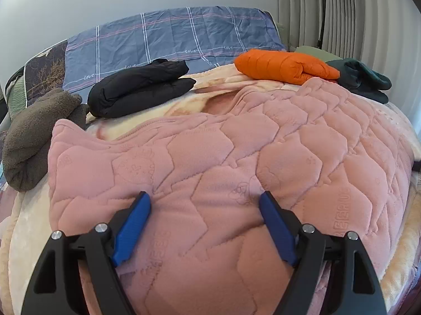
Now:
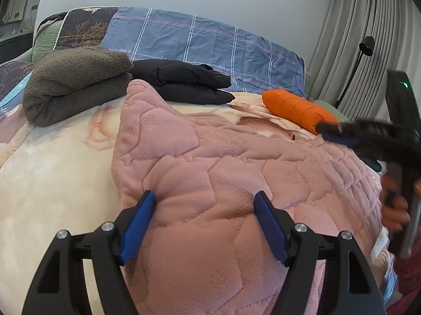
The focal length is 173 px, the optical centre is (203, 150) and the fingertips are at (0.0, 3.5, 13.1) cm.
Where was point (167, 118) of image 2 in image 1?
[81, 156]
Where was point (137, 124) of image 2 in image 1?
[54, 167]
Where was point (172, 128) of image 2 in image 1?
[85, 166]
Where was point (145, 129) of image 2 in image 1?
[60, 171]
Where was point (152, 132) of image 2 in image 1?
[65, 172]
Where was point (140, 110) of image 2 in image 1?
[57, 152]
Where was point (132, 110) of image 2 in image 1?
[51, 154]
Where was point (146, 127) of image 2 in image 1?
[60, 168]
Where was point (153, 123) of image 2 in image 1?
[67, 163]
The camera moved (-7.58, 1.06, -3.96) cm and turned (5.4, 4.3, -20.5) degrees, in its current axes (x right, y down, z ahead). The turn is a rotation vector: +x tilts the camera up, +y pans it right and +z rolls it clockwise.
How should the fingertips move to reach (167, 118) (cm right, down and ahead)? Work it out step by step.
In image 1: (81, 156)
Lens distortion: too large to triangulate
Estimated depth ≈ 15.3 cm
Right of the camera = (x - centre x) × depth / focal length = (167 - 203) × 15.3 / 173 = -3.2 cm
Down from the camera = (y - centre y) × depth / focal length = (118 - 150) × 15.3 / 173 = -2.8 cm
From the fingertips = (right, down, depth) - fingertips = (-3.2, -2.8, 15.3) - (0.0, 3.5, 13.1) = (-3.2, -6.3, 2.2) cm
Between the fingers? no
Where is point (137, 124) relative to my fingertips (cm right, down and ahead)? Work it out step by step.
In image 1: (54, 167)
Lens distortion: too large to triangulate
Estimated depth ≈ 14.1 cm
Right of the camera ≈ -5.8 cm
Down from the camera ≈ -2.2 cm
From the fingertips = (right, down, depth) - fingertips = (-5.8, -2.2, 14.1) - (0.0, 3.5, 13.1) = (-5.8, -5.7, 1.0) cm
Between the fingers? no
